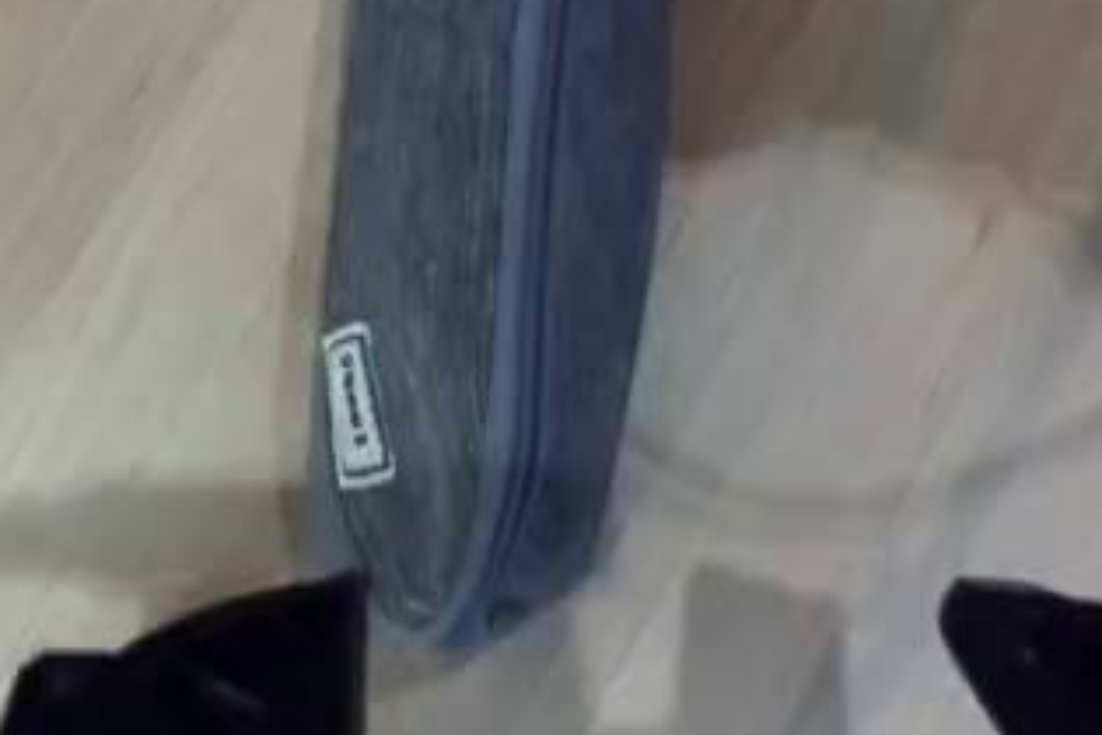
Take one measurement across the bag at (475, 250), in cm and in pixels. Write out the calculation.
Actual size: about 7.9 cm
Endpoints: (326, 238), (650, 266)
Size in the image = sqrt((650 - 326)^2 + (266 - 238)^2) = 325 px
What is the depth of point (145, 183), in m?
0.347
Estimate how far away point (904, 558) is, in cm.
35.0
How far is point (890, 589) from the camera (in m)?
0.349
